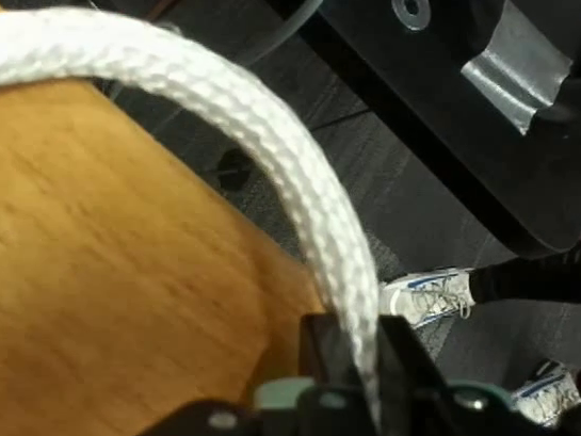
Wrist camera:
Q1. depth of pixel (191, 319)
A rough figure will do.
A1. 16cm.

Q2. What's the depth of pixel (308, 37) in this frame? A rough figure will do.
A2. 29cm.

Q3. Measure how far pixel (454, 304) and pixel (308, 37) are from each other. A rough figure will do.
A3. 115cm.

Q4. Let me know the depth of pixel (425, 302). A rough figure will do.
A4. 136cm.

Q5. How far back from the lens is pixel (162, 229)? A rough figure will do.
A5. 17cm.

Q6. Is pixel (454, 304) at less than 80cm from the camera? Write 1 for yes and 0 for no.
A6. 0

